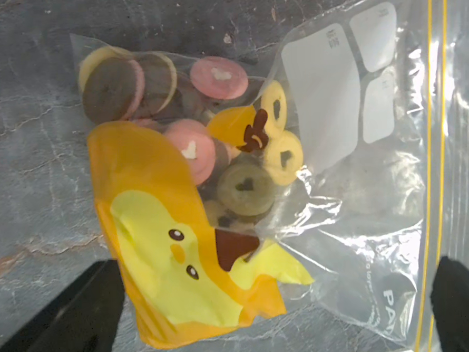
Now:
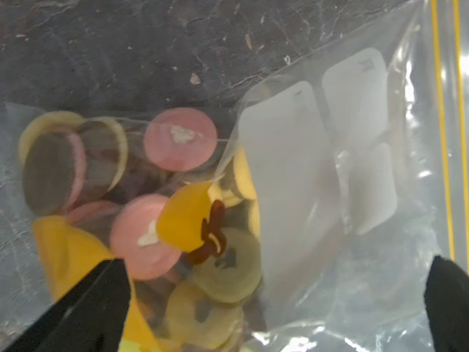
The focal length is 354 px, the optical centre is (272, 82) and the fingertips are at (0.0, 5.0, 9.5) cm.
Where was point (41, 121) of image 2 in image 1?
[104, 50]
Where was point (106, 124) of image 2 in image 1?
[159, 57]
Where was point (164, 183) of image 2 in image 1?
[200, 112]
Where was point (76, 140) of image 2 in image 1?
[136, 65]
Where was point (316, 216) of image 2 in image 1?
[337, 124]
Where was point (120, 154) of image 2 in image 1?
[172, 80]
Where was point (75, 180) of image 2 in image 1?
[136, 94]
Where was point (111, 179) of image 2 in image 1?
[164, 99]
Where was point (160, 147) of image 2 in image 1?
[203, 80]
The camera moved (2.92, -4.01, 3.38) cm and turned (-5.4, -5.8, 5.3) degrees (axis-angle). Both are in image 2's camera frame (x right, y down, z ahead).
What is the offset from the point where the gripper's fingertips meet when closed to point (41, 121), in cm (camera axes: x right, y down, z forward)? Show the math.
Match in image 1: (104, 50)
Lens distortion: small
Corrected for the turn = (104, 50) rotated by (5.4, 5.8, -5.3) degrees = (141, 32)
Shift in x = 141 - 41 = 100 px
Pixels from centre = 141 - 272 = -131 px
Depth = (focal length * move right - pixels from centre * move ahead) / shift = (354 * 2.92 - (-131) * 3.38) / 100 = (1033.68 - (-442.78)) / 100 = 1476.46 / 100 = 14.8 cm
Right of the camera = (x - centre x) * depth / focal length = (41 - 272) * 14.8 / 354 = -9.7 cm
Down from the camera = (y - centre y) * depth / focal length = (121 - 82) * 14.8 / 354 = 1.6 cm
Offset = (right, down, depth) - fingertips = (-9.7, 1.6, 14.8) - (0.0, 5.0, 9.5) = (-9.7, -3.4, 5.3) cm
Between the fingers? no
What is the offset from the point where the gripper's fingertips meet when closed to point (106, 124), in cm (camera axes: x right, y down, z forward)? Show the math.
Match in image 1: (159, 57)
Lens distortion: small
Corrected for the turn = (159, 57) rotated by (5.4, 5.8, -5.3) degrees = (193, 33)
Shift in y = 33 - 124 = -91 px
Pixels from centre = 33 - 82 = -49 px
Depth = (focal length * move down - pixels from centre * move ahead) / shift = (354 * (-4.01) - (-49) * 3.38) / (-91) = (-1419.54 - (-165.62)) / (-91) = -1253.92 / (-91) = 13.8 cm
Right of the camera = (x - centre x) * depth / focal length = (106 - 272) * 13.8 / 354 = -6.5 cm
Down from the camera = (y - centre y) * depth / focal length = (124 - 82) * 13.8 / 354 = 1.6 cm
Offset = (right, down, depth) - fingertips = (-6.5, 1.6, 13.8) - (0.0, 5.0, 9.5) = (-6.5, -3.4, 4.3) cm
Between the fingers? no
